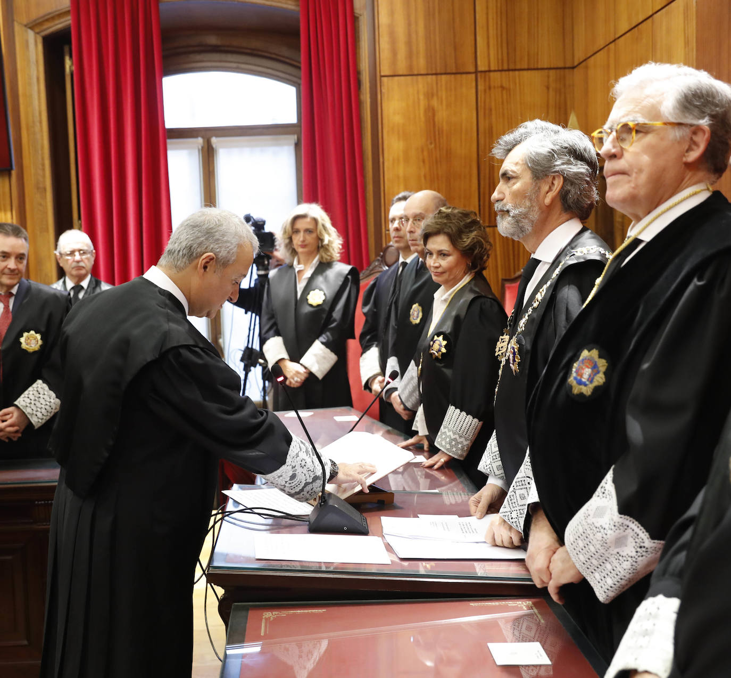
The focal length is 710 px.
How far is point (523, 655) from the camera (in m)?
1.12
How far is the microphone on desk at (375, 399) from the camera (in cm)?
321.7
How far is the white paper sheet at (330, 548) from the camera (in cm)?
151.9
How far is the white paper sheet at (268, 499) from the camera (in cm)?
186.3
